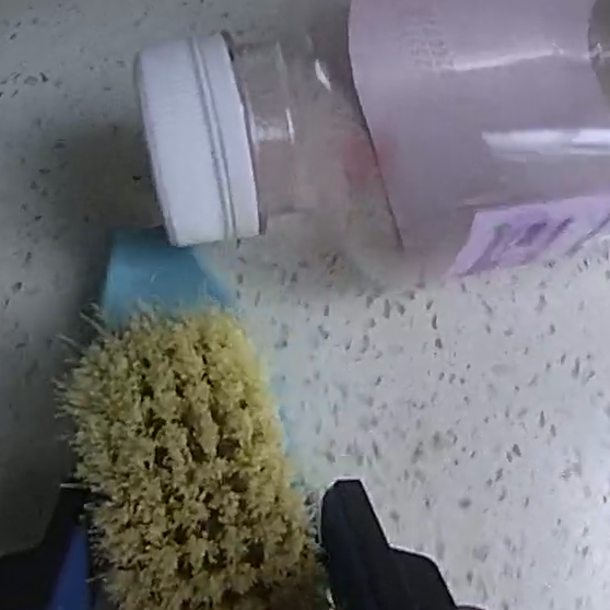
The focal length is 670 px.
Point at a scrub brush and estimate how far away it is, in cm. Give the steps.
Position in the image: (201, 536)
Edges: (104, 583), (311, 524)
Span in pixels = √((311 − 104)² + (583 − 524)²) = 215 px
Actual span ≈ 3.6 cm
Depth = focal length × actual span / span in pixels = 670 × 3.6 / 215 = 11.2 cm
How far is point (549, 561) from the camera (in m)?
0.125
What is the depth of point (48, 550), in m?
0.098
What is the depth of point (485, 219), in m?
0.109
